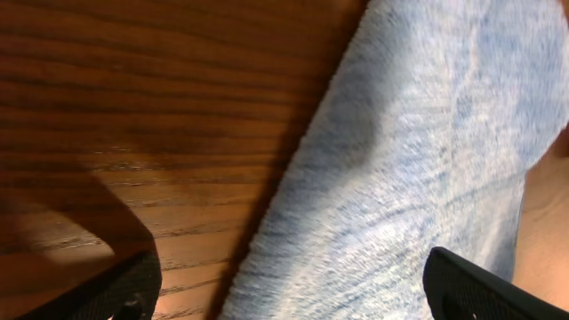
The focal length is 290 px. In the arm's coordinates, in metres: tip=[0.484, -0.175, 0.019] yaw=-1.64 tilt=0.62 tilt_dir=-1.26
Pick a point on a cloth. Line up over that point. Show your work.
Cloth: pixel (439, 120)
Where the gripper would land: (248, 230)
Gap right in the picture ≈ 0.123 m
Gap up in the picture ≈ 0.039 m
Picture right, in the arm's axes = (cos(yaw), sin(yaw)) = (cos(-1.64), sin(-1.64)) = (-0.069, -0.998)
Picture up, in the arm's axes = (-sin(yaw), cos(yaw)) = (0.998, -0.069)
Move = gap right * picture right + gap up * picture up = 0.123 * (-0.069, -0.998) + 0.039 * (0.998, -0.069) = (0.030, -0.125) m
New position = tip + move = (0.484, -0.175) + (0.030, -0.125) = (0.514, -0.300) m
Length of the move = sqrt(0.030^2 + (-0.125)^2) = 0.129 m
Lined up already (within 0.02 m)? 0.129 >= 0.02, so no
